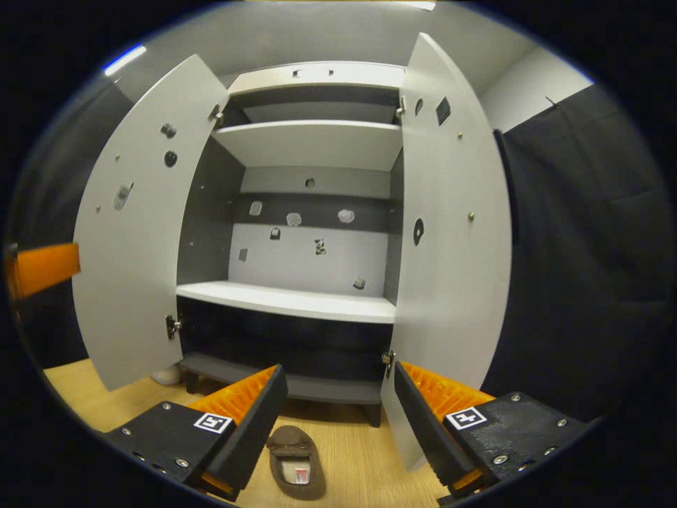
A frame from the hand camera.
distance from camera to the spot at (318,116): 58.9 centimeters
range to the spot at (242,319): 70.1 centimeters
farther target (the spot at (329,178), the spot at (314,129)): the spot at (329,178)
